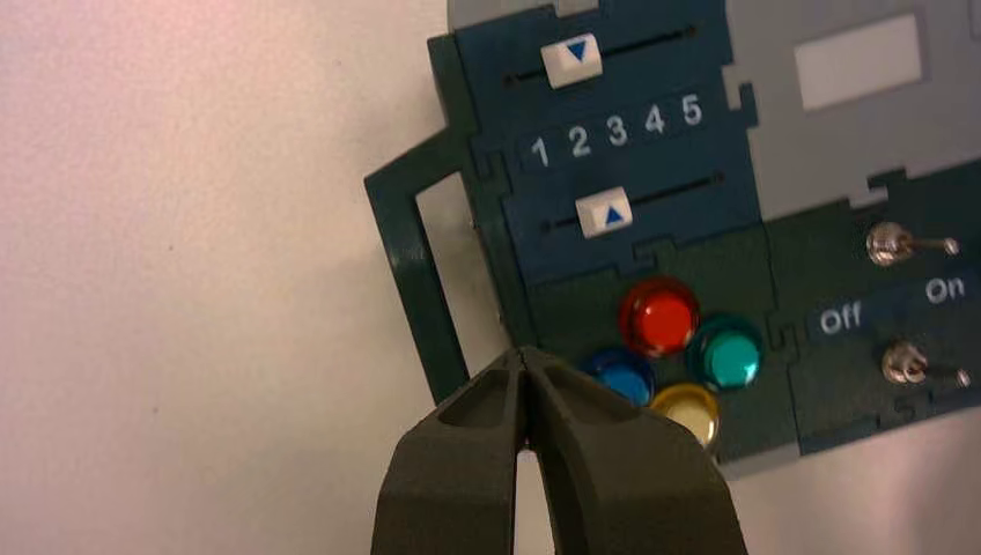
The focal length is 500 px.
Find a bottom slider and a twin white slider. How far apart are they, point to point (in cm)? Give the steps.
Bottom slider: pixel (605, 214), depth ~ 17.8 cm
Twin white slider: pixel (572, 60), depth ~ 16.8 cm
Offset across the image ~ 5.2 cm
Depth offset = 17.8 - 16.8 = 1.0 cm
Total distance = sqrt(offset across the image**2 + depth offset**2) = sqrt(5.2**2 + 1.0**2) = 5.3 cm
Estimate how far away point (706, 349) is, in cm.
20.0
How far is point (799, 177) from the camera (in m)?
0.196
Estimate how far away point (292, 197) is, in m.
0.266
